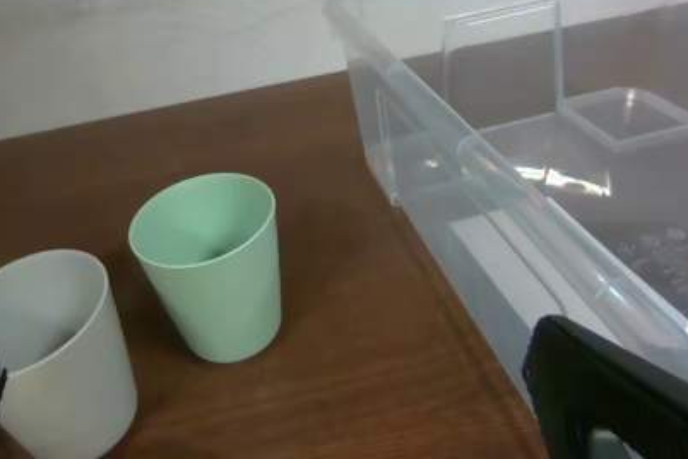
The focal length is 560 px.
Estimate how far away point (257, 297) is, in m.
0.287
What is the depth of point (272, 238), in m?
0.284
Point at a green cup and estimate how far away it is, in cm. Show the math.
Location: (204, 237)
Edge pixels: (199, 176), (211, 361)
Span in the image = √((211 − 199)² + (361 − 176)²) = 185 px
Actual span ≈ 10.3 cm
Distance = focal length × actual span ÷ span in the image = 560 × 10.3 ÷ 185 = 31.2 cm
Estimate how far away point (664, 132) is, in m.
0.417
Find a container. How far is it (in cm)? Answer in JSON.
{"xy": [584, 67], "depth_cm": 45.1}
